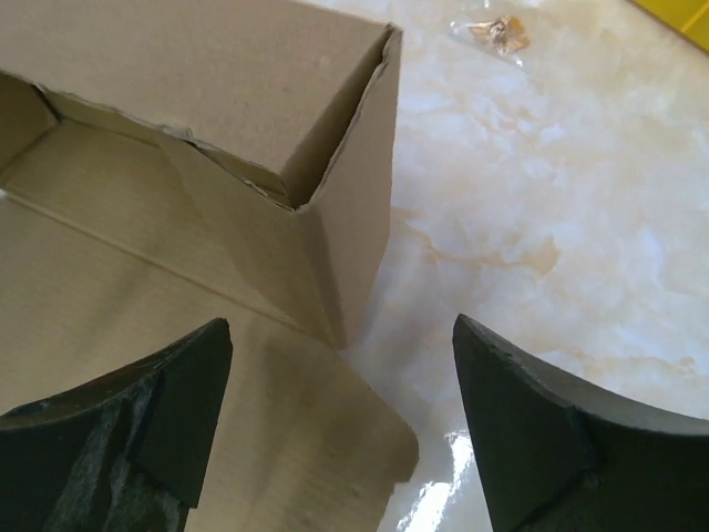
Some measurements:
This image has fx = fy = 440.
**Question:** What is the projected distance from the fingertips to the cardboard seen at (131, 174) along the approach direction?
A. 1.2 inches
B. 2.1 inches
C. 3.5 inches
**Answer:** C.

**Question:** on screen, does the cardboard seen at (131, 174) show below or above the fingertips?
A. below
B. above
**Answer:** B.

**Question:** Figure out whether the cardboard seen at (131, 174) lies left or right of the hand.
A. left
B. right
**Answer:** A.

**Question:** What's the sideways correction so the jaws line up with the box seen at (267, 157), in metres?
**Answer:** 0.013 metres to the left

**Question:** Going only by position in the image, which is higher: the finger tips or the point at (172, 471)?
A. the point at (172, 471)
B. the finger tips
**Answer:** B.

